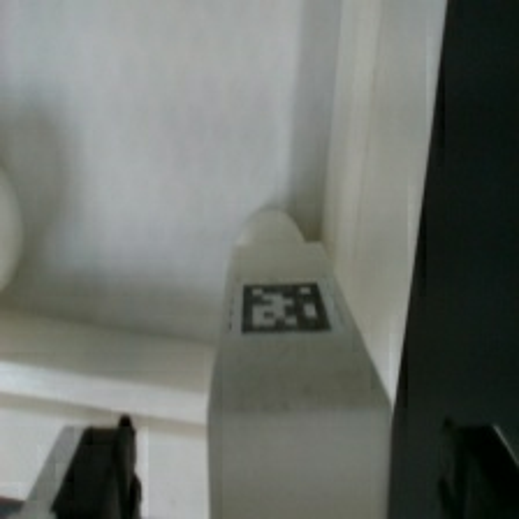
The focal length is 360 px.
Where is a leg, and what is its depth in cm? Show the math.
Position in the image: (290, 383)
Edge pixels: (216, 364), (374, 364)
Apparent size = 374 - 216 = 158 px
True size: about 3.0 cm
Depth = focal length * true size / apparent size = 360 * 3.0 / 158 = 6.8 cm
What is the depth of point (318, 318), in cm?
8.4
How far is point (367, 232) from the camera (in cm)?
12.6
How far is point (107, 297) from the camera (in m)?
0.151
